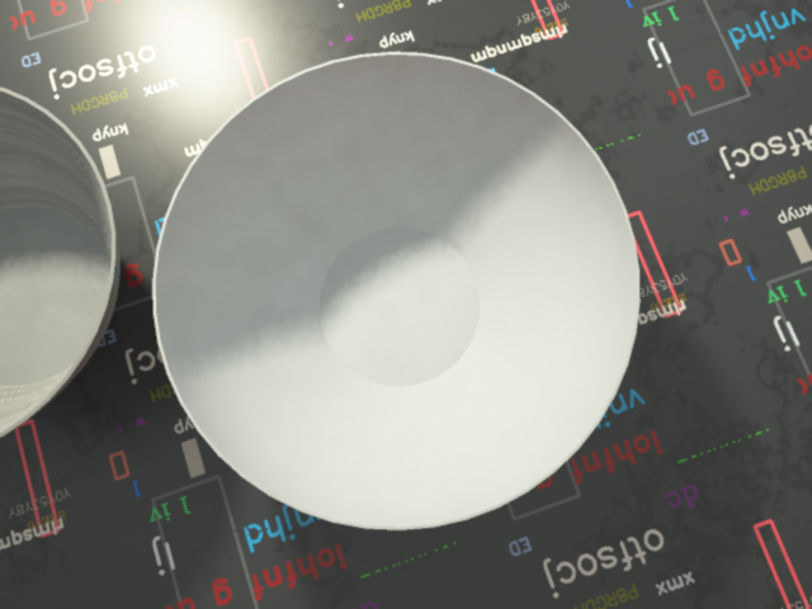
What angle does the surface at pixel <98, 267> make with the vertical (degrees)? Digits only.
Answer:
90
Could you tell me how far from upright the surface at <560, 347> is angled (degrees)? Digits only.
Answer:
44
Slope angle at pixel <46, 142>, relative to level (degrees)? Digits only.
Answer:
66
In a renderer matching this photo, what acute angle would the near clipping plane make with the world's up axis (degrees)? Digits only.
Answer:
80
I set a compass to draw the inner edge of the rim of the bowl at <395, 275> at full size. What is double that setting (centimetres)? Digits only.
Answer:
20.1
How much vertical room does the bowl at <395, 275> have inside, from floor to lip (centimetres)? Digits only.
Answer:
7.5
